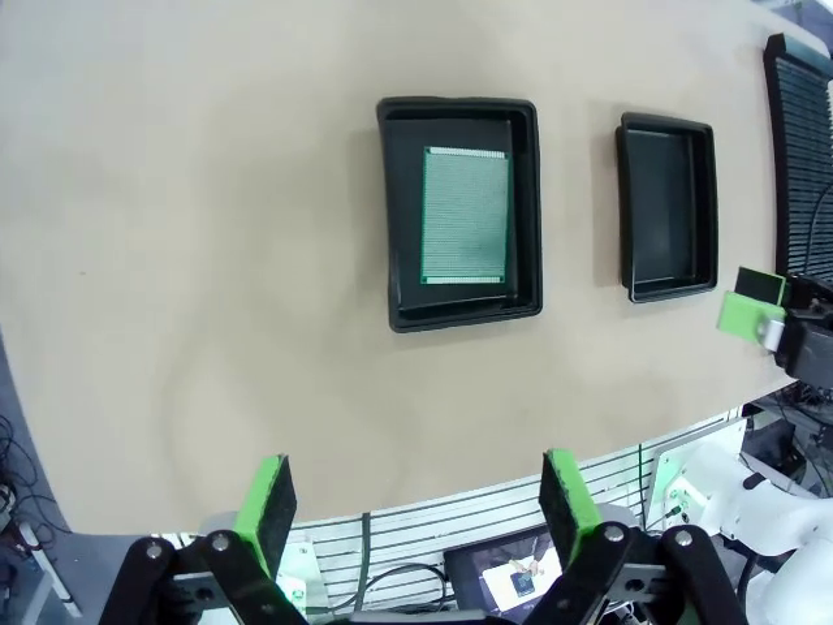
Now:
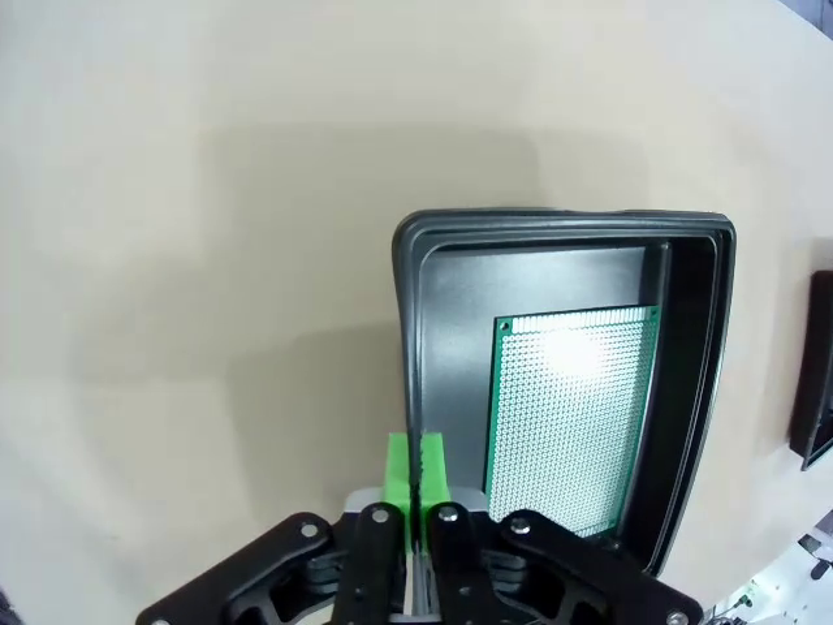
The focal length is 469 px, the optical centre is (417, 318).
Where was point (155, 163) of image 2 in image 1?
[129, 69]
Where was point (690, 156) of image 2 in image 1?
[442, 38]
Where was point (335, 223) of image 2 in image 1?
[208, 89]
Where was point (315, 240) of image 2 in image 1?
[198, 97]
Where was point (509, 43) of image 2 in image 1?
out of view
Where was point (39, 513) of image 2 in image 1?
[42, 264]
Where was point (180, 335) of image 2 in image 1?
[132, 147]
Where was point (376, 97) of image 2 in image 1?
[230, 29]
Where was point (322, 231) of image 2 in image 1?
[201, 93]
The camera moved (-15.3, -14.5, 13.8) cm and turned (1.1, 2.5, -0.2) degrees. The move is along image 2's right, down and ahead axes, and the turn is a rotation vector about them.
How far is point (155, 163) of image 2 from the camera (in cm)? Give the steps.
In image 1: (129, 69)
Lens distortion: too large to triangulate
Estimated depth ≈ 16.0 cm
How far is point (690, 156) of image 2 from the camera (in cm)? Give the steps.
In image 1: (442, 38)
Lens distortion: too large to triangulate
Estimated depth ≈ 23.1 cm
